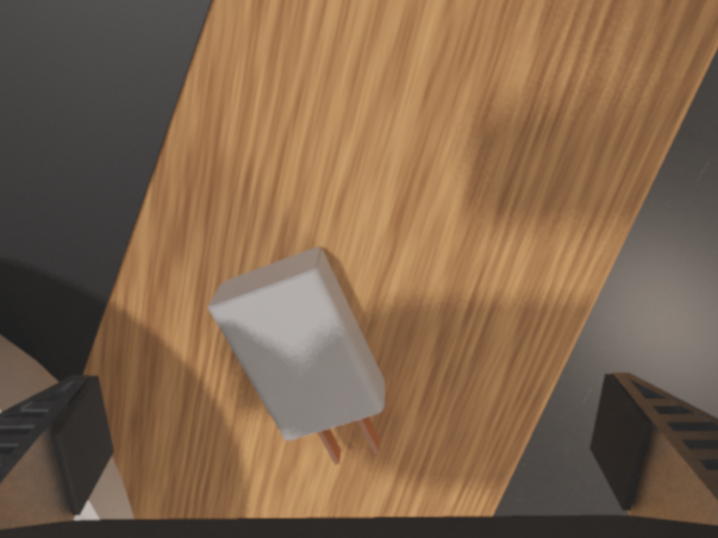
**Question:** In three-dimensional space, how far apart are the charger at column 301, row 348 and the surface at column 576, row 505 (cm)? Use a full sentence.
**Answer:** As the crow flies, the charger at column 301, row 348 to the surface at column 576, row 505 is 100.2 cm.

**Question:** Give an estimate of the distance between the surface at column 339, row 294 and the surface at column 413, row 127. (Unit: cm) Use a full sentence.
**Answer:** The surface at column 339, row 294 and the surface at column 413, row 127 sit about 4.8 cm from each other.

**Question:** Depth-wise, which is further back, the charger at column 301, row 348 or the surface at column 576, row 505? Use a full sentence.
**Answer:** Measured from the camera, the farther of the charger at column 301, row 348 and the surface at column 576, row 505 is the surface at column 576, row 505.

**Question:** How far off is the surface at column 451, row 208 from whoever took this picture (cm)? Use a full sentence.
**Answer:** The camera sees the surface at column 451, row 208 at a depth of 15.7 cm.

